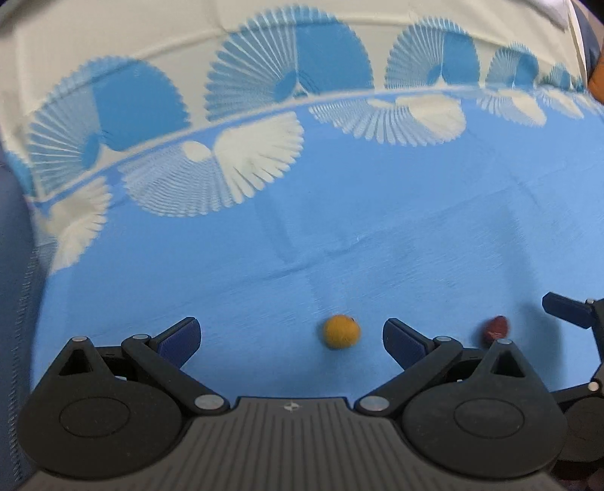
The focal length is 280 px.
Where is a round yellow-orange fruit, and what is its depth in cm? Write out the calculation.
Position in the image: (340, 329)
Endpoints: (322, 331), (360, 331)
Size in the image = 360 - 322 = 38 px
Physical size: about 2.9 cm
Depth = focal length * physical size / size in the image = 280 * 2.9 / 38 = 21.4 cm
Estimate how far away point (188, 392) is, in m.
0.063
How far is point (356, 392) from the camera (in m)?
0.182
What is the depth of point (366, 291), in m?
0.229
